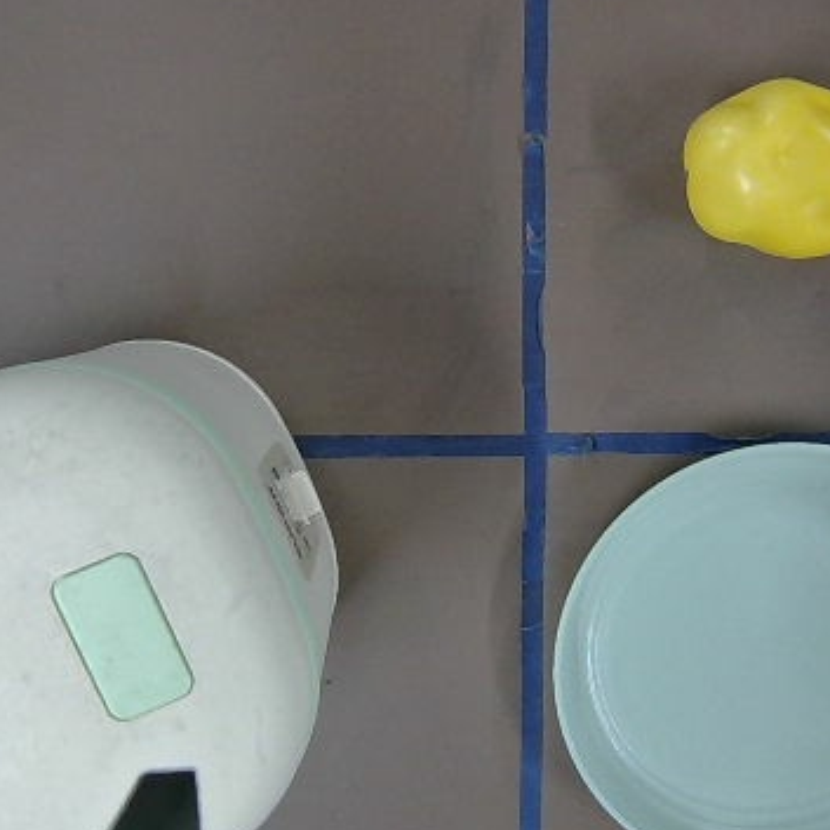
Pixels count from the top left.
To set a sponge in the opposite half of the image from the green button seen at (106,603), should the robot put it in the right or left half?
right

Would nudging the camera leftward bring the green plate seen at (786,617) closer to the middle of the view?
no

With the gripper at the image centre, which of its sides is less likely to bump the green plate seen at (786,617), left or right?
left

